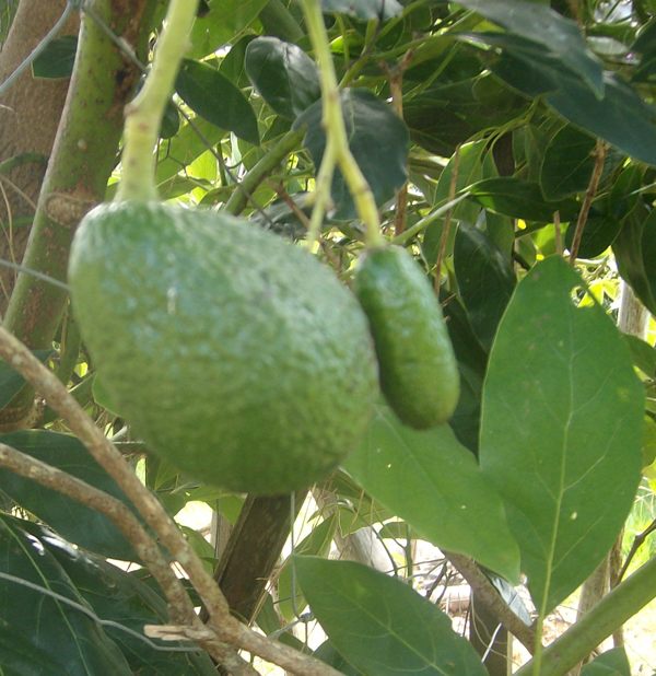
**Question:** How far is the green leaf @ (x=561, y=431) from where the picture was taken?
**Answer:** about 61.8 centimetres

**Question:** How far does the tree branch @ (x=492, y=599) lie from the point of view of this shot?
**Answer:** about 70.6 centimetres

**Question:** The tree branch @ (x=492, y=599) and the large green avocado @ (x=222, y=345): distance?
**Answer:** about 32.4 centimetres

